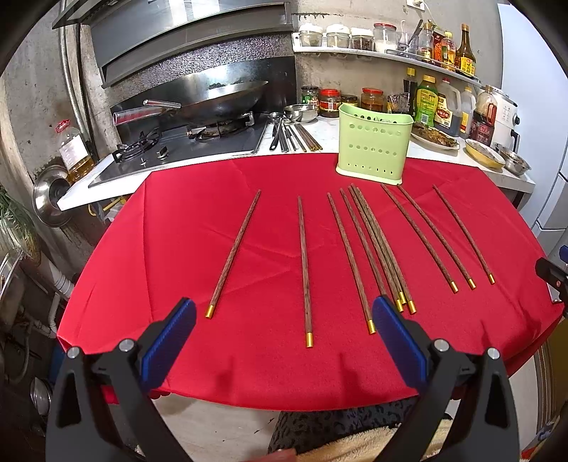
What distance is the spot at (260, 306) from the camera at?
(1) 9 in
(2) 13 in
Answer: 1
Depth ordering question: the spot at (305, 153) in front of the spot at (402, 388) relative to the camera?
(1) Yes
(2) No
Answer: 2
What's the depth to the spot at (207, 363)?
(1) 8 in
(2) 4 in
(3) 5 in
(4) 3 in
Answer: 1
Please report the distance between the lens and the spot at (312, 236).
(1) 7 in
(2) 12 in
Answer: 2
